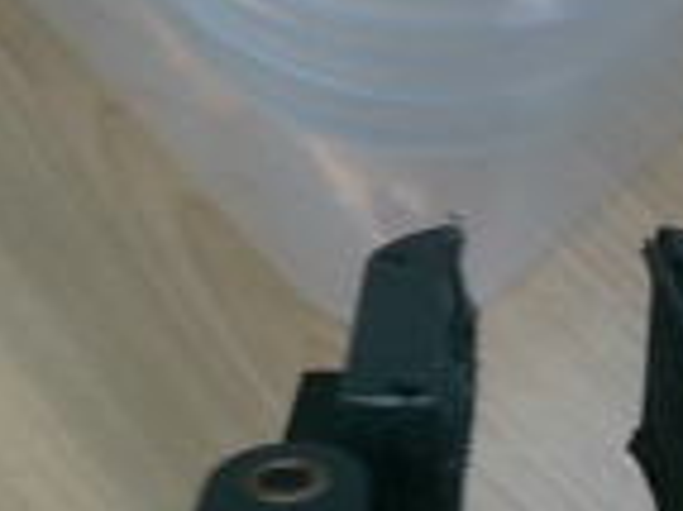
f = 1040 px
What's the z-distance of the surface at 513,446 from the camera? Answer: 20 cm
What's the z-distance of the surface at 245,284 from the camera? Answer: 21 cm
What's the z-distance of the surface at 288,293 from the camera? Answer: 21 cm
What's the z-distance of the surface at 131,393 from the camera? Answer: 20 cm
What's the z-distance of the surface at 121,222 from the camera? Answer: 22 cm
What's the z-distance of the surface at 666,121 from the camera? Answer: 22 cm
